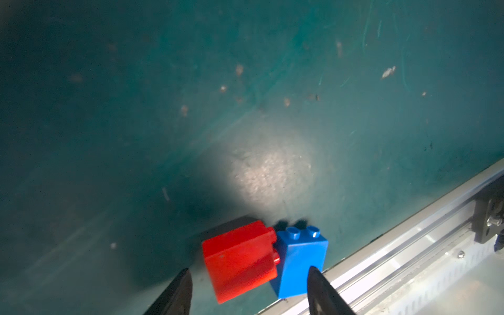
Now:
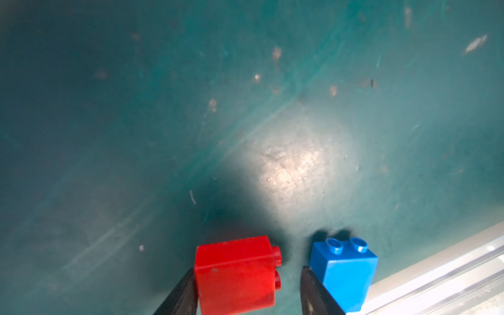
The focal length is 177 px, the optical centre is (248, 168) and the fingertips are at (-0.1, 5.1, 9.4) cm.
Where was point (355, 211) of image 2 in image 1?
[310, 203]
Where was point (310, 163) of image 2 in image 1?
[271, 162]
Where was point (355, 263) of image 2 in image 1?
[310, 246]
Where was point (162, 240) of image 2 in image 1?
[135, 237]
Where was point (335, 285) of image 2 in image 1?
[294, 265]
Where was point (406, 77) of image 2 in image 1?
[342, 94]
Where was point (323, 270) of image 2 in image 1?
[284, 253]
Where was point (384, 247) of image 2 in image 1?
[336, 233]
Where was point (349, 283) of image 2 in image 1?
[305, 263]
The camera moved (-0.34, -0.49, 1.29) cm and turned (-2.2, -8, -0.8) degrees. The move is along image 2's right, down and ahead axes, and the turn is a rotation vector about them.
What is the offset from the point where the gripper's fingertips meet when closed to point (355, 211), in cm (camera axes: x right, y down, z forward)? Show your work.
Match in image 1: (310, 203)
Lens distortion: small
Corrected for the turn = (310, 203) rotated by (2.2, 8, 0.8) degrees = (338, 199)
Disparity in x = 338 - 355 = -17 px
Pixels from centre = 338 - 248 = 90 px
Depth = (focal length * move right - pixels from centre * move ahead) / disparity = (177 * (-0.34) - 90 * 1.29) / (-17) = (-60.18 - 116.1) / (-17) = -176.28 / (-17) = 10.4 cm
Right of the camera ~ 6.3 cm
Down from the camera ~ 2.3 cm
Offset = (right, down, depth) - fingertips = (6.3, 2.3, 10.4) - (-0.1, 5.1, 9.4) = (6.4, -2.8, 1.0) cm
Between the fingers? no
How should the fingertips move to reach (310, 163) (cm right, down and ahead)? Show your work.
Match in image 1: (271, 162)
Lens distortion: small
Corrected for the turn = (271, 162) rotated by (2.2, 8, 0.8) degrees = (297, 155)
Disparity in x = 297 - 310 = -13 px
Pixels from centre = 297 - 248 = 49 px
Depth = (focal length * move right - pixels from centre * move ahead) / disparity = (177 * (-0.34) - 49 * 1.29) / (-13) = (-60.18 - 63.21) / (-13) = -123.39 / (-13) = 9.5 cm
Right of the camera = (x - centre x) * depth / focal length = (310 - 248) * 9.5 / 177 = 3.3 cm
Down from the camera = (y - centre y) * depth / focal length = (163 - 168) * 9.5 / 177 = -0.3 cm
Offset = (right, down, depth) - fingertips = (3.3, -0.3, 9.5) - (-0.1, 5.1, 9.4) = (3.4, -5.4, 0.1) cm
Between the fingers? no
